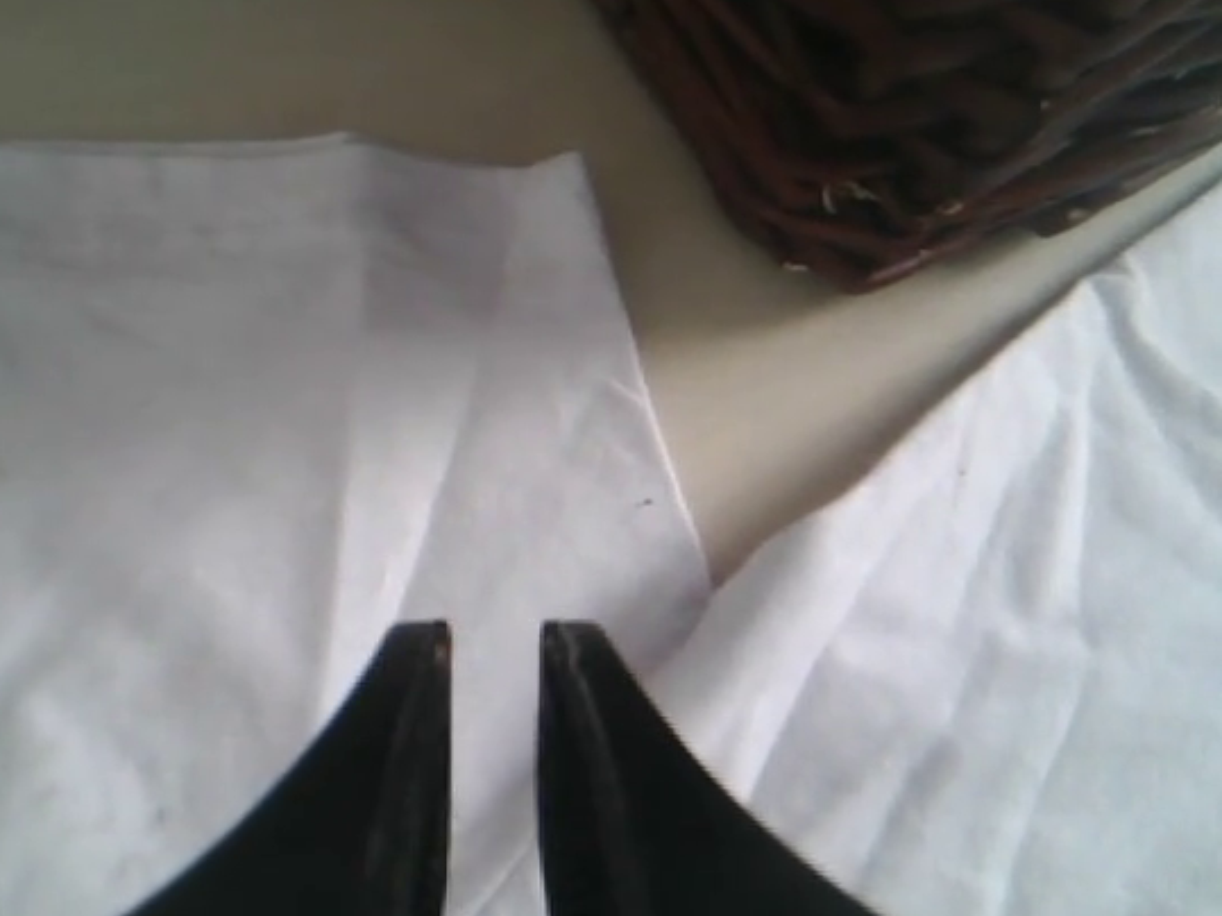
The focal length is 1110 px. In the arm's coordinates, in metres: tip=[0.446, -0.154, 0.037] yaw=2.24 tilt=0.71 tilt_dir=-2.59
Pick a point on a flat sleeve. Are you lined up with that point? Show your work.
Flat sleeve: at (112, 363)
Going straight down, the gripper lands at: (466, 737)
Error right in the image ≈ -0.061 m
Error up in the image ≈ 0.061 m
Image right, in the arm's axes = (cos(yaw), sin(yaw)) = (cos(2.24), sin(2.24)) = (-0.620, 0.784)
Image up, in the arm's axes = (-sin(yaw), cos(yaw)) = (-0.784, -0.620)
Move = error right × image right + error up × image up = -0.061 × (-0.620, 0.784) + 0.061 × (-0.784, -0.620) = (-0.010, -0.086) m
Target = tip + move = (0.446, -0.154) + (-0.010, -0.086) = (0.436, -0.240) m
Distance to move = √((-0.010)² + (-0.086)²) = 0.087 m
Lined up (within 0.02 m)? 0.087 ≥ 0.02, so no
